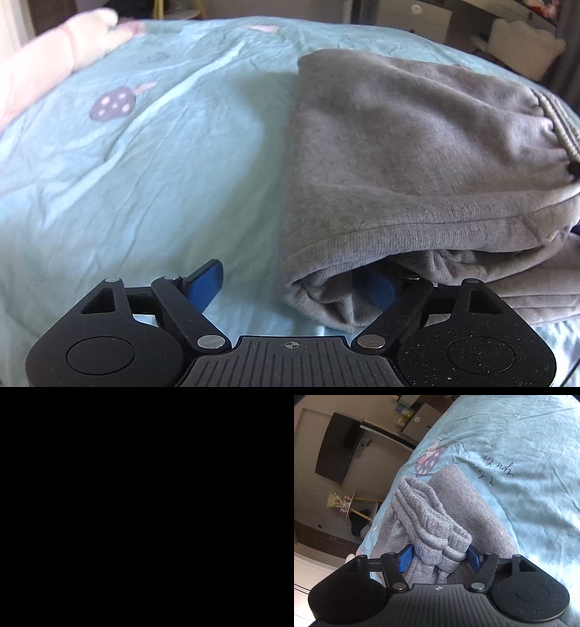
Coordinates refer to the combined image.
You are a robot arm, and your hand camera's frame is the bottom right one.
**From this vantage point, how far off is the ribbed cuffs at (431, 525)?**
roughly 11.5 centimeters

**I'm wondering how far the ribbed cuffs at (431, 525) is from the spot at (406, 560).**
roughly 3.7 centimeters

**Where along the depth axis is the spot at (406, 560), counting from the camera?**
roughly 10.7 centimeters

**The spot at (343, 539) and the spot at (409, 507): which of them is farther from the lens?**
the spot at (343, 539)

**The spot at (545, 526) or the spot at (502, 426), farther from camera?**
the spot at (502, 426)

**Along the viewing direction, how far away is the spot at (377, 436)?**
roughly 136.7 centimeters

